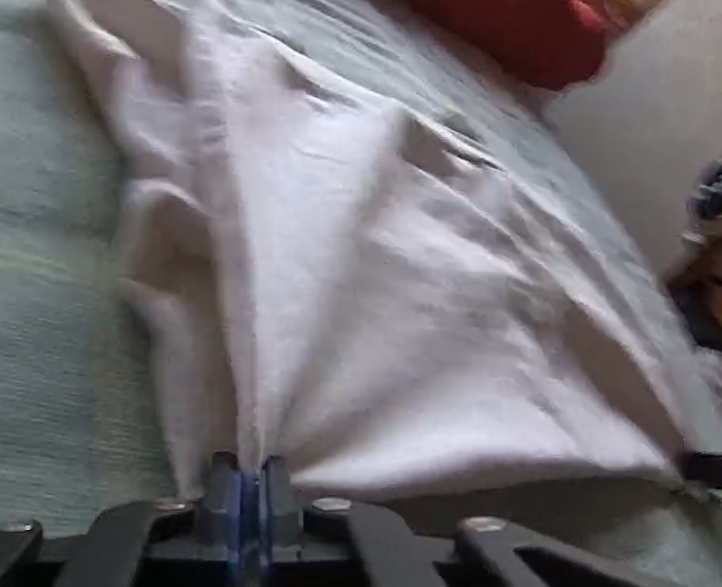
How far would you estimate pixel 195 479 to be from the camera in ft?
0.500

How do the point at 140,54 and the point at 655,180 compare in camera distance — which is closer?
the point at 140,54

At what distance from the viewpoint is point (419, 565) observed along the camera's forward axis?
87 mm

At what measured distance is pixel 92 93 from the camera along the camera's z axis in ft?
0.731

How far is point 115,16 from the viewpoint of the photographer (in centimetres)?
22.5

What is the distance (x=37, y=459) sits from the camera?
0.436 feet

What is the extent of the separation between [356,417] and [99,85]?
0.137 meters

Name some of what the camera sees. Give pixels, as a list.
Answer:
- white garment [355, 254]

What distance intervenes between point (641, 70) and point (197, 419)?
197.4 cm

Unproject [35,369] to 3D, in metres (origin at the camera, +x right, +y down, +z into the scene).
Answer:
(-0.074, 0.017, 0.147)

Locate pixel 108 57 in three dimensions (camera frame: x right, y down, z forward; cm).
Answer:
(-8.2, -7.9, 21.2)

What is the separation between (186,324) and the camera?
16.8cm

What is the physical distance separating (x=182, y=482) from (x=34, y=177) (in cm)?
9.9

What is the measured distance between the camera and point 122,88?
20.6cm

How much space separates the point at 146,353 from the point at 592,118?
1.959 m

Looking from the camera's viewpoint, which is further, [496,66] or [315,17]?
[496,66]

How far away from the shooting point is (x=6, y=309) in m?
0.150

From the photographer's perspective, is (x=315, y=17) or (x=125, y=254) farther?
(x=315, y=17)
